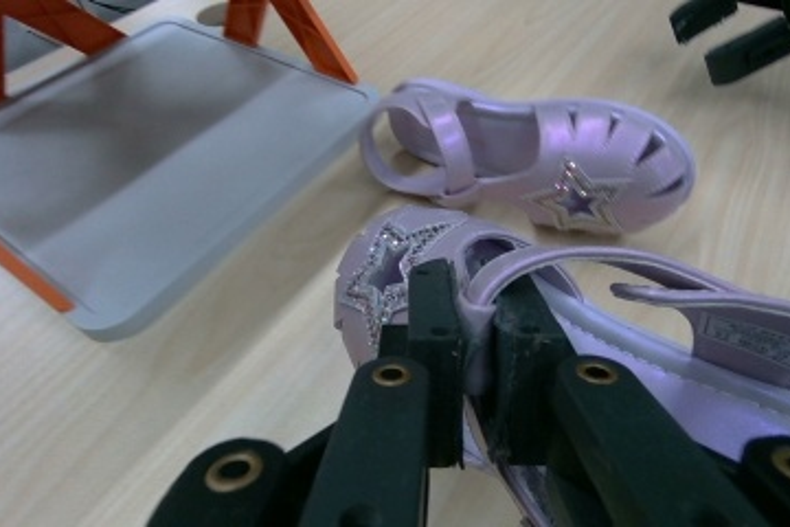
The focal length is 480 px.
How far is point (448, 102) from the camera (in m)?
0.234
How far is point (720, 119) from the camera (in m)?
0.339
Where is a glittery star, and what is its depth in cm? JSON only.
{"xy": [578, 198], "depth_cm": 22.6}
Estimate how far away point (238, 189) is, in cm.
29.3
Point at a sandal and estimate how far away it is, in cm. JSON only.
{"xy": [582, 159], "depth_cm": 21.9}
